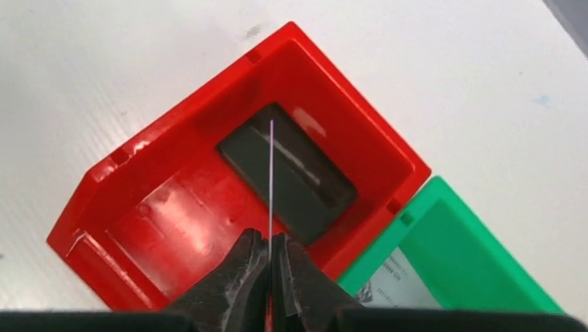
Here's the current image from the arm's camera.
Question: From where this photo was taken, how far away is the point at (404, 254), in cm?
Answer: 29 cm

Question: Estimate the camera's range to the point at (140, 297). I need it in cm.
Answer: 22 cm

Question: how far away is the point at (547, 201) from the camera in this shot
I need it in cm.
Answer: 36 cm

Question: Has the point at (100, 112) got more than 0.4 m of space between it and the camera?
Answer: Nope

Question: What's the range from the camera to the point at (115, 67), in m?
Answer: 0.29 m

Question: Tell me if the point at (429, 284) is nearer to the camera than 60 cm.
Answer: Yep

